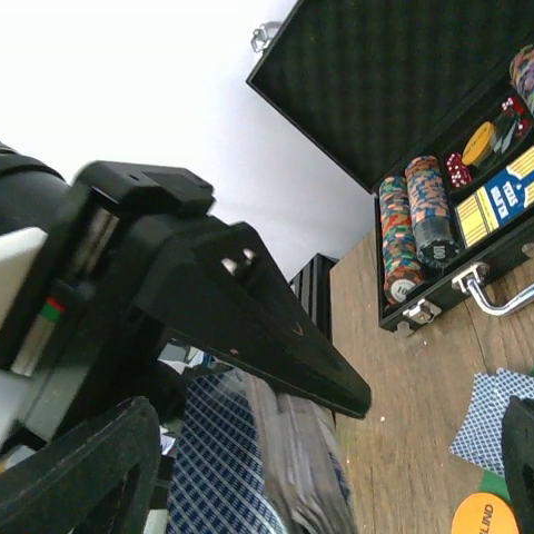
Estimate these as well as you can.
What's the approach distance from the fingertips to the orange disc at (484, 512), in cm?
Approximately 10.7 cm
Measure the sideways offset of the orange disc at (484, 512) from the jaws. (Unit: cm)
Right: 9.6 cm
How much should the hand move up or down, in its own frame, to line up with the orange disc at (484, 512), in cm?
Down: 18.0 cm
